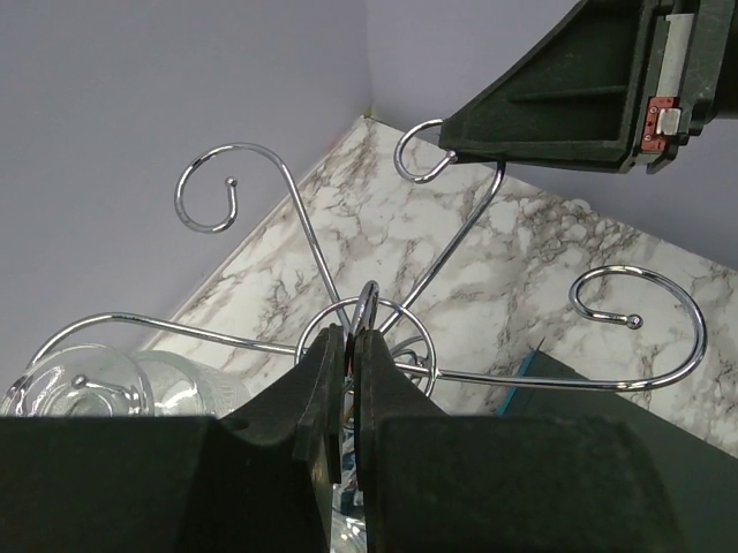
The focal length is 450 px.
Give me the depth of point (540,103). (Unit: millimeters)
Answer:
about 196 mm
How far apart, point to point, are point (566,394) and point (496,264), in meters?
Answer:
about 0.191 m
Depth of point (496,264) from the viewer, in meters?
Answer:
about 0.578 m
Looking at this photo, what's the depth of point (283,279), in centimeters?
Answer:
about 58.2 cm
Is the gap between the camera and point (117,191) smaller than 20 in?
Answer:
yep
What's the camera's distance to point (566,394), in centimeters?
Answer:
about 44.7 cm
